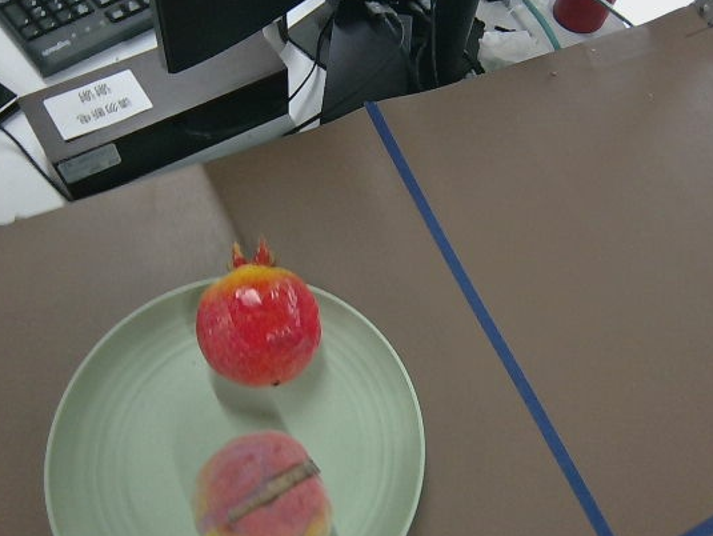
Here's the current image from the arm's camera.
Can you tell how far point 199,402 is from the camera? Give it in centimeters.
41.0 centimeters
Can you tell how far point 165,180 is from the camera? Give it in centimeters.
47.8 centimeters
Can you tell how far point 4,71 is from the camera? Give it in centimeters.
61.8 centimeters
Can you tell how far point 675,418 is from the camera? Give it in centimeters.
44.5 centimeters
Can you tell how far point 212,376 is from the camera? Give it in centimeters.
41.6 centimeters
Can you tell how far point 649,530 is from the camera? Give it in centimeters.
41.2 centimeters
